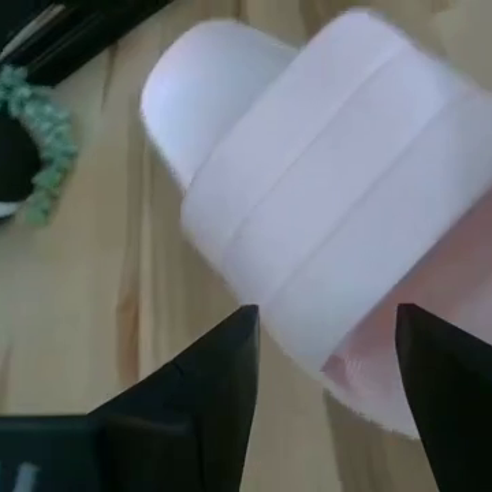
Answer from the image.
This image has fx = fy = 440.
Is the pink slide @ (381, 192) positioned to the left or right of the gripper in this frame?
right
what's the forward distance to the pink slide @ (381, 192) from the fingertips along the gripper's pointing direction
Answer in inches.
0.6
The pink slide @ (381, 192) - up or down from the gripper's centerline in the wrist image?
up
